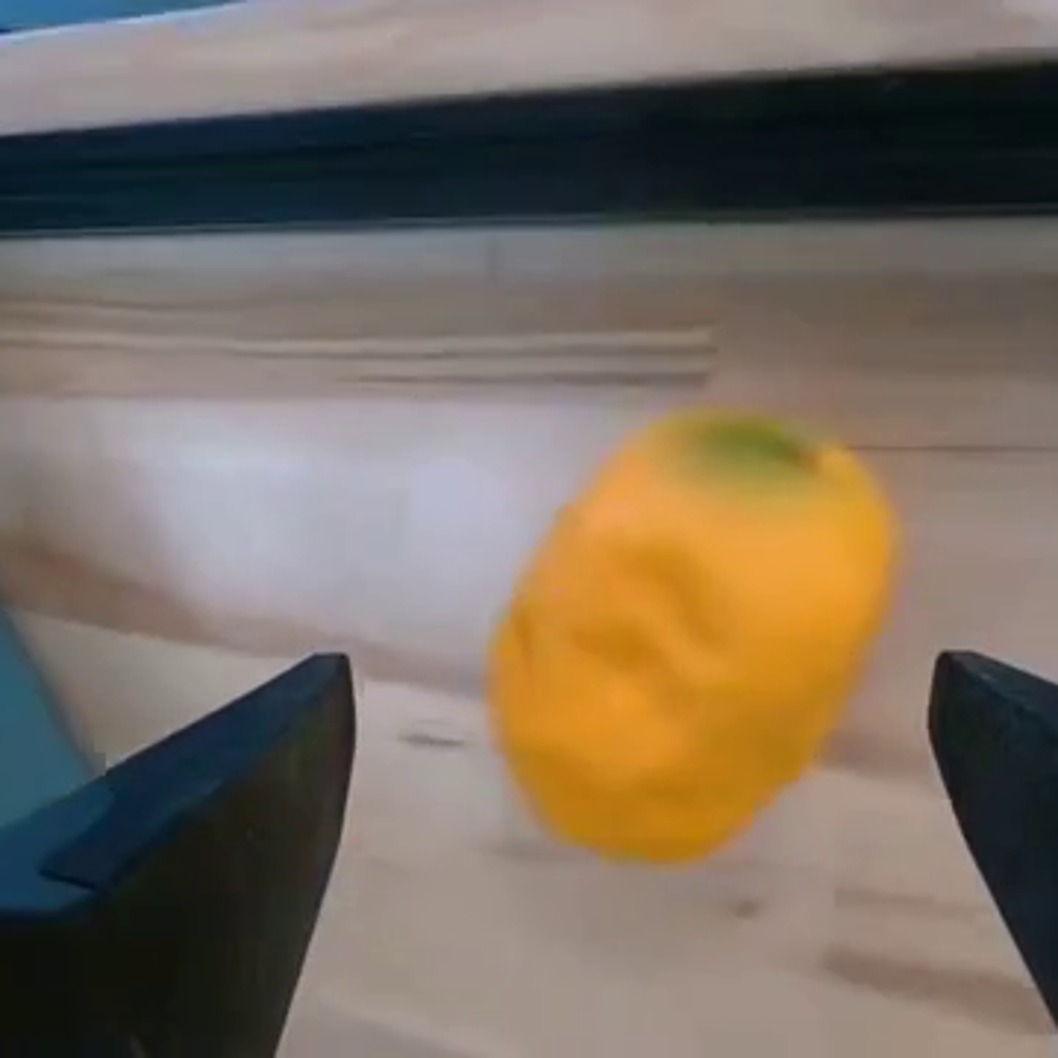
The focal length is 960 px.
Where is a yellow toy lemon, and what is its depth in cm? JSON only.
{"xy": [700, 598], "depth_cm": 12.9}
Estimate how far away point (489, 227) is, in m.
0.184
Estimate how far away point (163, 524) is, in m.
0.229
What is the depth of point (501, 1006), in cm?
21.7
